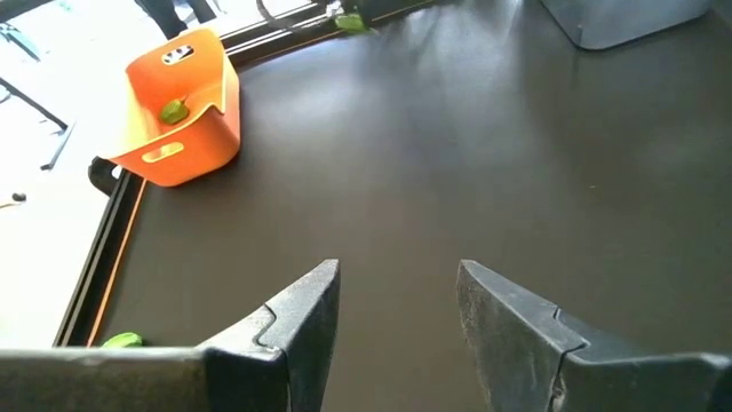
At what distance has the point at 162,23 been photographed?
2354mm

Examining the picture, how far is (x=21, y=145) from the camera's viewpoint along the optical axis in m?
2.62

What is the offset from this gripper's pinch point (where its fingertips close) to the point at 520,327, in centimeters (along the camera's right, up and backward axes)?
(1.9, -0.4, 3.9)

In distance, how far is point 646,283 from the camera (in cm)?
24.7

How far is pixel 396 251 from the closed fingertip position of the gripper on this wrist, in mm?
209

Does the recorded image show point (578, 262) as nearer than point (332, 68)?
Yes

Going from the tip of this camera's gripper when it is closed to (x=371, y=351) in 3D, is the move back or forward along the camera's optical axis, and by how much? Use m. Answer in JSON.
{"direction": "forward", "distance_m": 0.170}

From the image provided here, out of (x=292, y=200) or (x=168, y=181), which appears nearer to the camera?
(x=292, y=200)

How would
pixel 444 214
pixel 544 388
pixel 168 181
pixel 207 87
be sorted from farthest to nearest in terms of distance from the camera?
pixel 207 87 > pixel 168 181 > pixel 444 214 > pixel 544 388

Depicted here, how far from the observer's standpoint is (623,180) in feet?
0.95

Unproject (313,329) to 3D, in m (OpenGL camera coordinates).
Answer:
(-0.011, -0.024, -0.074)

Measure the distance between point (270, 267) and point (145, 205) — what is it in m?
0.22

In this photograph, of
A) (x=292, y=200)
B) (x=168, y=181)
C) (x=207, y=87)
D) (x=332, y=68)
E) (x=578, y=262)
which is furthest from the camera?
(x=207, y=87)

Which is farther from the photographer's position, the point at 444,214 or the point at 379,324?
the point at 444,214

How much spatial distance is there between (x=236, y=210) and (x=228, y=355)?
0.39 metres

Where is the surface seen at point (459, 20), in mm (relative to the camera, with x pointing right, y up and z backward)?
(111, 234, -454)

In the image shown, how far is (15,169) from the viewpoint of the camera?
97.77 inches

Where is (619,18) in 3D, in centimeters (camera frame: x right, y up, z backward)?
(22.7, 17.3, -33.2)

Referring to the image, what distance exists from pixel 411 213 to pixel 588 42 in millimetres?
246

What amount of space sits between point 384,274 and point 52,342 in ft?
1.22

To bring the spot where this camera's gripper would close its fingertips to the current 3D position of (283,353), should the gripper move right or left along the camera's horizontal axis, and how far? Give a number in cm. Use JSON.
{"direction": "left", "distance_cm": 2.3}

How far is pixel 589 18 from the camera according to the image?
1.112ft

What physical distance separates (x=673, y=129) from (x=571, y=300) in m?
0.17

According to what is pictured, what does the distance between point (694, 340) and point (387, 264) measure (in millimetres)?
207

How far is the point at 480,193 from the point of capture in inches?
12.66

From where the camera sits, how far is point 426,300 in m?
0.29

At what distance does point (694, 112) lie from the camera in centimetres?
30.0
